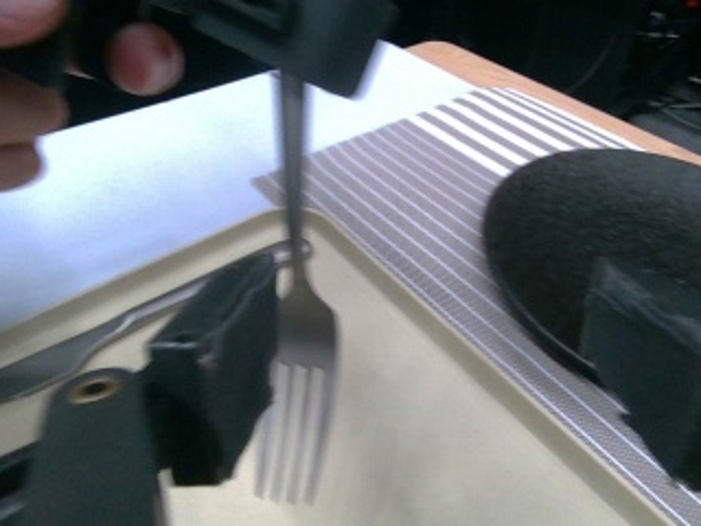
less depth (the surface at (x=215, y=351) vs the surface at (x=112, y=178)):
the surface at (x=215, y=351)
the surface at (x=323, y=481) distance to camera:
0.201 m
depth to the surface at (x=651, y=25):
1.445 m
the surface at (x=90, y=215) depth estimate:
0.331 m
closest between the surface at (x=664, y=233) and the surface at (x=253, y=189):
the surface at (x=664, y=233)
